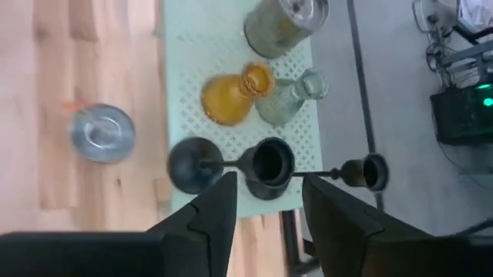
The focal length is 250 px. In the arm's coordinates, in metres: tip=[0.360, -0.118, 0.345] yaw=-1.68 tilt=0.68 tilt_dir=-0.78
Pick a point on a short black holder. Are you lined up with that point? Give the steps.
Short black holder: pixel (197, 164)
Where the gripper would land, going straight down: (177, 181)
Error right in the picture ≈ 0.019 m
Error up in the picture ≈ 0.019 m
Picture right, in the arm's axes = (cos(yaw), sin(yaw)) = (cos(-1.68), sin(-1.68)) = (-0.109, -0.994)
Picture up, in the arm's axes = (-sin(yaw), cos(yaw)) = (0.994, -0.109)
Move = error right × picture right + error up × picture up = 0.019 × (-0.109, -0.994) + 0.019 × (0.994, -0.109) = (0.017, -0.021) m
Goal = tip + move = (0.360, -0.118) + (0.017, -0.021) = (0.377, -0.139) m
Distance to move = √(0.017² + (-0.021)²) = 0.027 m
Lined up (within 0.02 m)? 0.027 ≥ 0.02, so no
